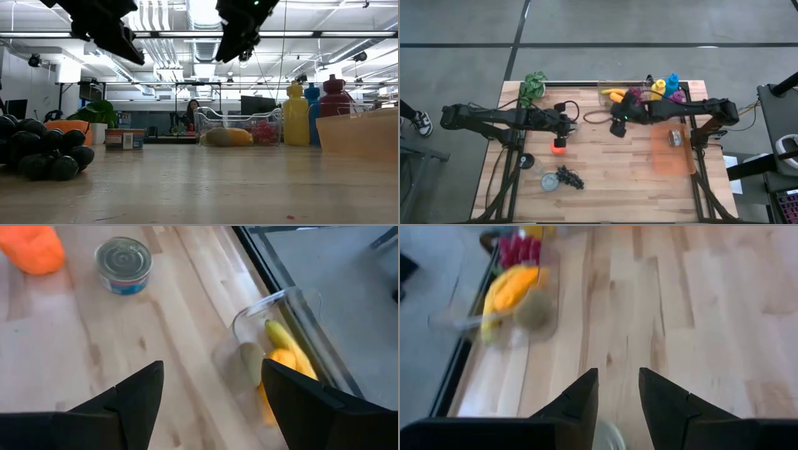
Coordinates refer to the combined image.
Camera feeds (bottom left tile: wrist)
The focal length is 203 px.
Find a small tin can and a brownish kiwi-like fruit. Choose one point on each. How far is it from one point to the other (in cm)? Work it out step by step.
Small tin can: pixel (123, 263), depth ≈ 30.6 cm
Brownish kiwi-like fruit: pixel (252, 359), depth ≈ 29.0 cm
Gap across the image ≈ 23.9 cm
Depth gap = 30.6 − 29.0 = 1.6 cm
Distance = √(gap across the image² + depth gap²) = √(23.9² + 1.6²) = 24.0 cm
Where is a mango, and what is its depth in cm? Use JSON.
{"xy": [283, 357], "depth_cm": 31.1}
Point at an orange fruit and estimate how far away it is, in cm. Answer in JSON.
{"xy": [33, 249], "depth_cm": 26.8}
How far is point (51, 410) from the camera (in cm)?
24.9
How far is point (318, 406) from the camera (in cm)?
6.4
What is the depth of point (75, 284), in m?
0.32
